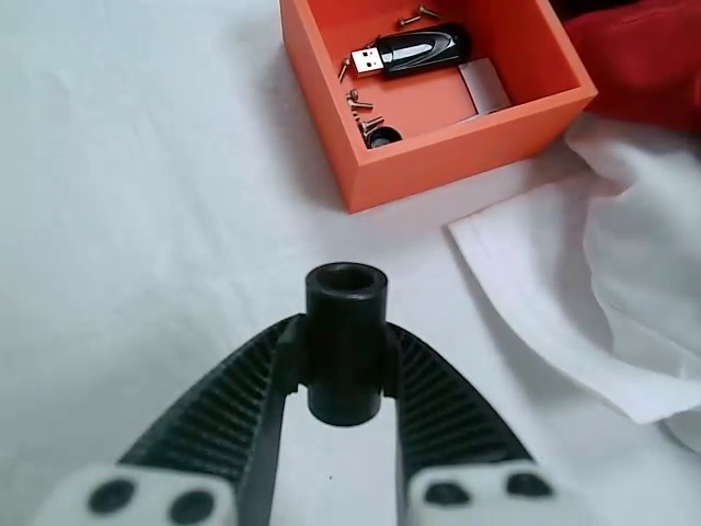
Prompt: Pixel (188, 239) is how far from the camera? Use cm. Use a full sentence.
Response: The distance between the lens and pixel (188, 239) is 22.0 centimeters.

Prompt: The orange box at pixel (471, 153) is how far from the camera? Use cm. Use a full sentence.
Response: The distance between the lens and the orange box at pixel (471, 153) is 21.2 centimeters.

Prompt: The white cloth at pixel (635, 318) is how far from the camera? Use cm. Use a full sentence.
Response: The distance between the lens and the white cloth at pixel (635, 318) is 20.2 centimeters.

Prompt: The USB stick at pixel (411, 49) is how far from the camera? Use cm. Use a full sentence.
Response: The distance between the lens and the USB stick at pixel (411, 49) is 24.1 centimeters.

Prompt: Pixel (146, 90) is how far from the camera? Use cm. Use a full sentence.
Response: The distance between the lens and pixel (146, 90) is 23.9 centimeters.

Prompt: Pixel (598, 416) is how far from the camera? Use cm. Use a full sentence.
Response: The distance between the lens and pixel (598, 416) is 21.4 centimeters.

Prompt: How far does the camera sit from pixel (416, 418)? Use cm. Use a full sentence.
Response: The distance from the camera to pixel (416, 418) is 9.8 centimeters.

